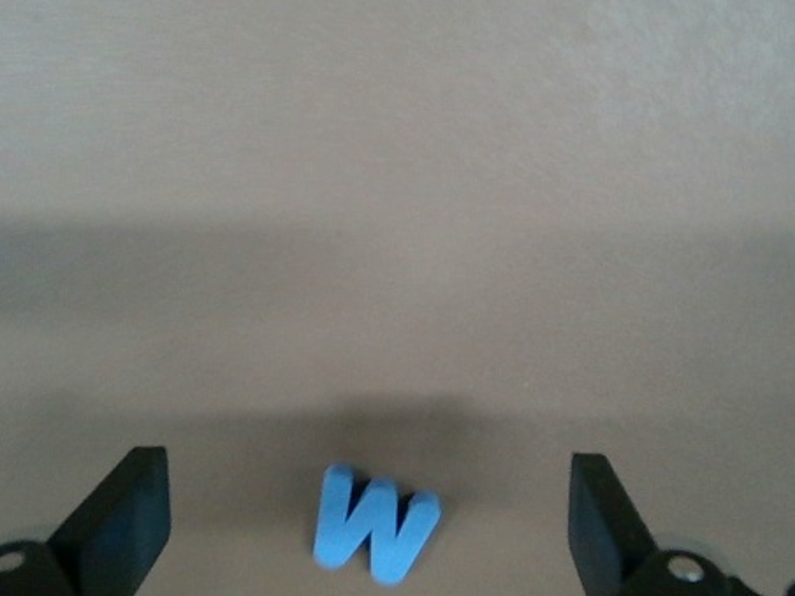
How far is the blue letter from the end effector fingertips?
Answer: 5.6 cm
